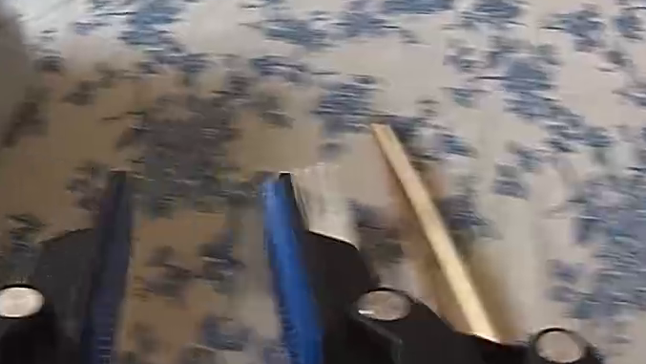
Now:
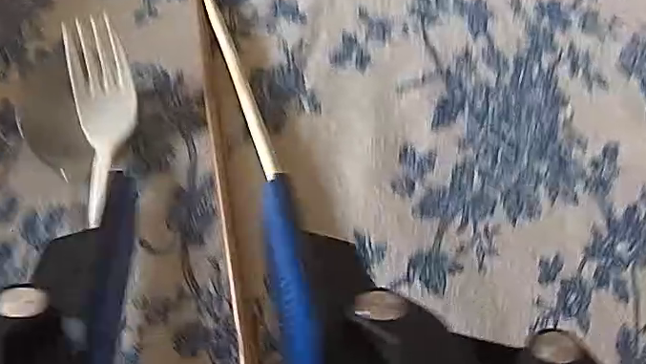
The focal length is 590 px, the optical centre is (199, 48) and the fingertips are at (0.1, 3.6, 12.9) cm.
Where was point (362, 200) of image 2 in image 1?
[530, 308]
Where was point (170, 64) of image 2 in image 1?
[364, 199]
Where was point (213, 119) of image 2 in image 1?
[411, 250]
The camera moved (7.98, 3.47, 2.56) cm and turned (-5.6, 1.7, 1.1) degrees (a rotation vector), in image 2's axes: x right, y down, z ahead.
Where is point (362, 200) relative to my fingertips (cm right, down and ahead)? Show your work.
In image 1: (530, 308)
Lens distortion: too large to triangulate
Estimated depth ≈ 18.7 cm
Right of the camera ≈ 5.4 cm
Down from the camera ≈ 5.1 cm
Offset = (right, down, depth) − fingertips = (5.4, 5.1, 18.7) − (0.1, 3.6, 12.9) = (5.3, 1.5, 5.8) cm
Is that point where the fingertips would close? no
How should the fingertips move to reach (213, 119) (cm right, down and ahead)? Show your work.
In image 1: (411, 250)
Lens distortion: too large to triangulate
Estimated depth ≈ 21.4 cm
Right of the camera = (x − centre x) × depth ÷ focal length = (213 − 199) × 21.4 ÷ 590 = 0.5 cm
Down from the camera = (y − centre y) × depth ÷ focal length = (119 − 48) × 21.4 ÷ 590 = 2.6 cm
Offset = (right, down, depth) − fingertips = (0.5, 2.6, 21.4) − (0.1, 3.6, 12.9) = (0.4, -1.0, 8.5) cm
Is that point where the fingertips would close? no
